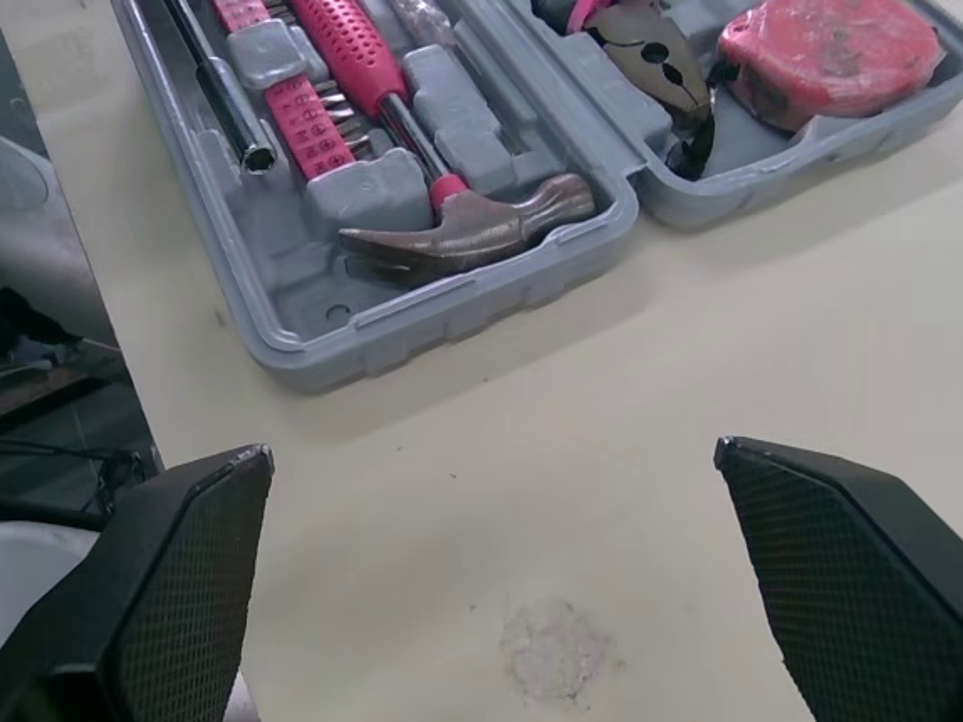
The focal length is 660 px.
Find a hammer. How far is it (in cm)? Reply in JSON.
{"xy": [480, 230], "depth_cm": 19.1}
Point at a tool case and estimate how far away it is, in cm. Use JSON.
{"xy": [524, 104], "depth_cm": 21.7}
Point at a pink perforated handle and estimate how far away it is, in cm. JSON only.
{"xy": [346, 34], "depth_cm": 23.3}
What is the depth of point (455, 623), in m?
0.16
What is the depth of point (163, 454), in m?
0.18
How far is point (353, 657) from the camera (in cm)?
15.4
